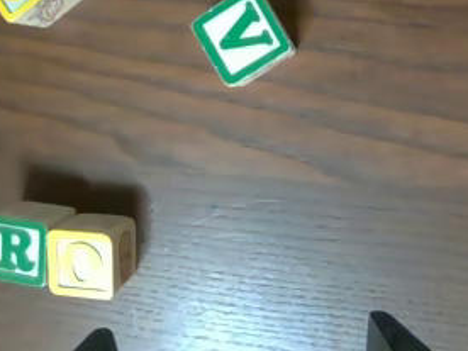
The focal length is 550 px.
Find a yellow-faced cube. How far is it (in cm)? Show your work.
Pixel: (90, 241)
Opposite edges: (48, 256), (134, 256)
Apparent size = 134 - 48 = 86 px
Actual size ~ 3.8 cm
Depth = focal length * actual size / apparent size = 550 * 3.8 / 86 = 24.3 cm
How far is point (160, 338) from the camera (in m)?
0.271
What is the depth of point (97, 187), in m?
0.266
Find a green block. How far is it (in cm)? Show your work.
Pixel: (238, 29)
Opposite edges: (221, 2), (263, 72)
Apparent size = sqrt((263 - 221)**2 + (72 - 2)**2) = 82 px
Actual size ~ 3.1 cm
Depth = focal length * actual size / apparent size = 550 * 3.1 / 82 = 20.8 cm
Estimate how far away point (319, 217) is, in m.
0.247
